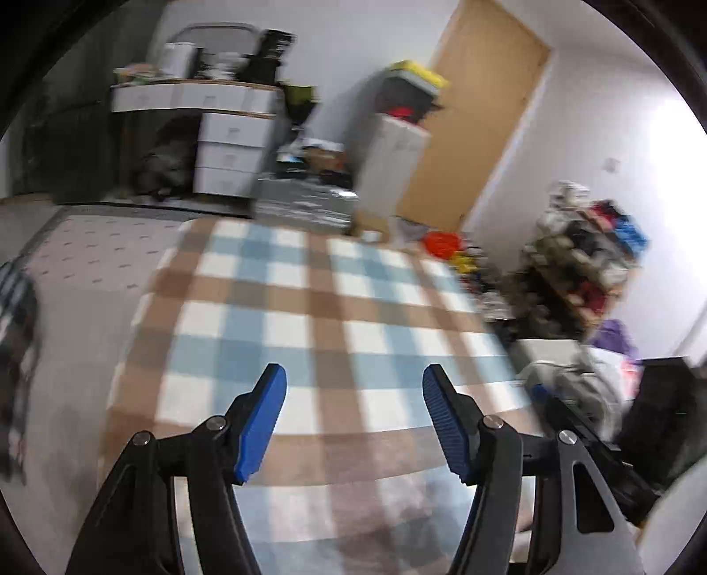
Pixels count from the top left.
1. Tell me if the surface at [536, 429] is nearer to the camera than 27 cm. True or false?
False.
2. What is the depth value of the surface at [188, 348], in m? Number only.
0.261
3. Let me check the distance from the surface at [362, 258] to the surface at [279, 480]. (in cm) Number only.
41.2
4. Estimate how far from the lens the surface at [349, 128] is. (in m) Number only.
1.488
